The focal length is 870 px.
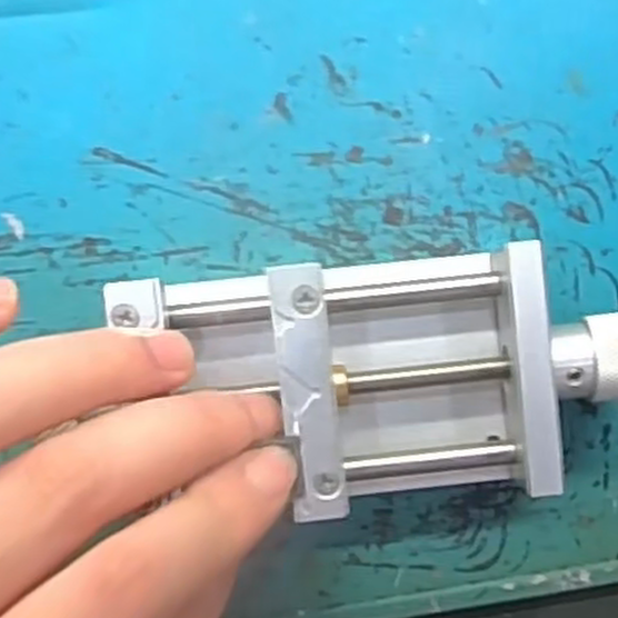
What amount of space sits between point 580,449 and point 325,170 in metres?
0.097

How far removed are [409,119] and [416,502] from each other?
98 mm

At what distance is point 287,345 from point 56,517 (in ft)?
0.205

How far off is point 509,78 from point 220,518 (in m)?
0.131

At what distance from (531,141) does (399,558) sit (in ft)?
0.368

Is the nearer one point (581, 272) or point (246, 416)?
point (246, 416)

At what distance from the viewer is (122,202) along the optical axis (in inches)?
8.91

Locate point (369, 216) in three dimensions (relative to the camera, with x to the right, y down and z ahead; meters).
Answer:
(0.016, -0.023, 0.224)

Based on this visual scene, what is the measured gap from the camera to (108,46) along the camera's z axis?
0.746 feet

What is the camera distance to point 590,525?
0.218 m

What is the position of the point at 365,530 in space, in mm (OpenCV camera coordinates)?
(15, 57, 221)

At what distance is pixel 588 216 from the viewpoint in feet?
0.723

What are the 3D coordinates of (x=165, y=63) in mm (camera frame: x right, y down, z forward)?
(-35, -61, 227)

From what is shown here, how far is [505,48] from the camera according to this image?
0.222 meters

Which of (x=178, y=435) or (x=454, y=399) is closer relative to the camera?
(x=178, y=435)

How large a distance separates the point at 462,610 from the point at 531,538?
0.085 feet

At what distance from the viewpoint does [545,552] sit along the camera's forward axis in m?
0.218

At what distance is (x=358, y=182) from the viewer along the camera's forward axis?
224 millimetres

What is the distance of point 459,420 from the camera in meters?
0.213

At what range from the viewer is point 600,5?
0.725 ft
